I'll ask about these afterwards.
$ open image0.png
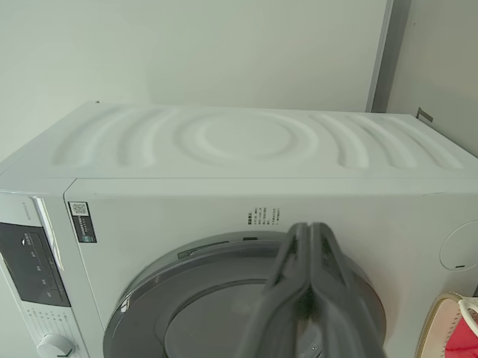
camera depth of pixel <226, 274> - 491 millimetres
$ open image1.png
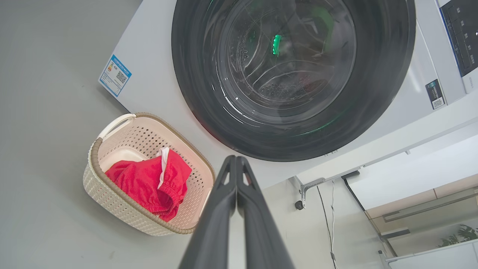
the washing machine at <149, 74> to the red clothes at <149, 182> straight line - 267 millimetres
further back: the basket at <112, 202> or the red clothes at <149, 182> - the red clothes
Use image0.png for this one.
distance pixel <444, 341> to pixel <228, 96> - 770 millimetres
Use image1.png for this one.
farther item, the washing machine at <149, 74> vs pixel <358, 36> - the washing machine at <149, 74>
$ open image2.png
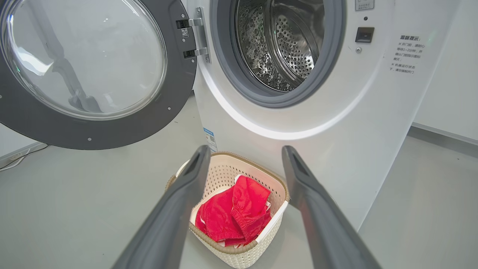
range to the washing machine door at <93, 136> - 392 millimetres
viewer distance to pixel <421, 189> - 533 millimetres
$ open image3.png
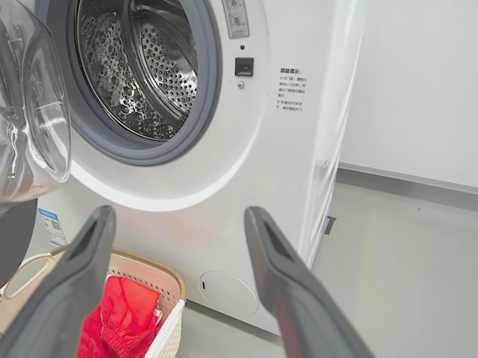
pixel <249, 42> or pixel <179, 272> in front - pixel <249, 42>
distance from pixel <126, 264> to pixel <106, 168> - 166 millimetres
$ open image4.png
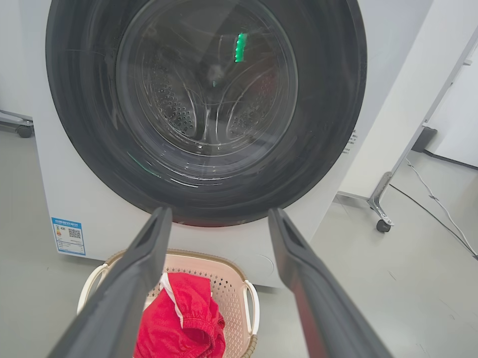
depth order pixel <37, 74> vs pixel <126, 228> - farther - pixel <126, 228>
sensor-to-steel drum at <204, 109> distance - 414 millimetres
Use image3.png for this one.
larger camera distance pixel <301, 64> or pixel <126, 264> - pixel <126, 264>
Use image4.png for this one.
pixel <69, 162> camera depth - 425 millimetres
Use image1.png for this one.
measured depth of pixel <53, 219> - 289 millimetres
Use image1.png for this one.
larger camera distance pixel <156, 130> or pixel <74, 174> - pixel <156, 130>
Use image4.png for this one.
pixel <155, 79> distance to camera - 394 millimetres
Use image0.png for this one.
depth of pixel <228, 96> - 978 millimetres
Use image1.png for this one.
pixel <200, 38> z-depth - 364 millimetres
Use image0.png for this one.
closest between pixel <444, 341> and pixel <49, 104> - pixel <444, 341>
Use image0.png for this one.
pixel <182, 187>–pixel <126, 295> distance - 175 millimetres
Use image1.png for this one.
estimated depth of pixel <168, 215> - 440 millimetres
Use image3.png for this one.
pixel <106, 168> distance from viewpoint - 520 millimetres
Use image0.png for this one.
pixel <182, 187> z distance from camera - 511 millimetres
